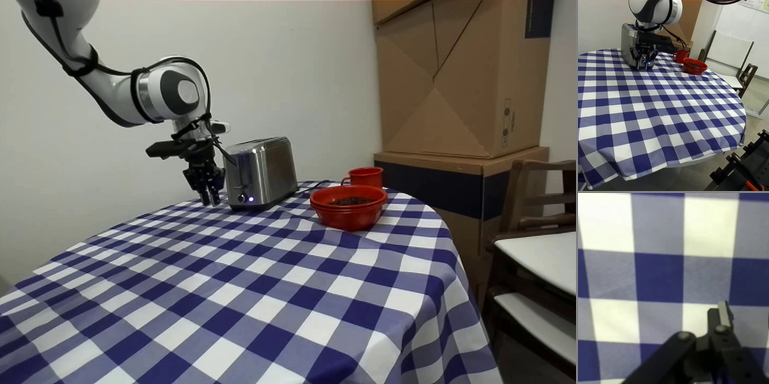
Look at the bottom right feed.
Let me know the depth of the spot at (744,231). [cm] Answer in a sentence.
In this image, the depth of the spot at (744,231) is roughly 19.4 centimeters.

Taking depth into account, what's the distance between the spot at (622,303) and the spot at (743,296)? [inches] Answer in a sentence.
A straight line from the spot at (622,303) to the spot at (743,296) would be 4.2 inches long.

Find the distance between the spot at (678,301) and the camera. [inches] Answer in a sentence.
The range from the camera to the spot at (678,301) is 8.7 inches.

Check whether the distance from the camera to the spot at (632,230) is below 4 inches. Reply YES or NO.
NO

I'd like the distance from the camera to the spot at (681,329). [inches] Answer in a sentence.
From where the picture was taken, the spot at (681,329) is about 9.1 inches away.

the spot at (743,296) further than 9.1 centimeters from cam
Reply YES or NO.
YES

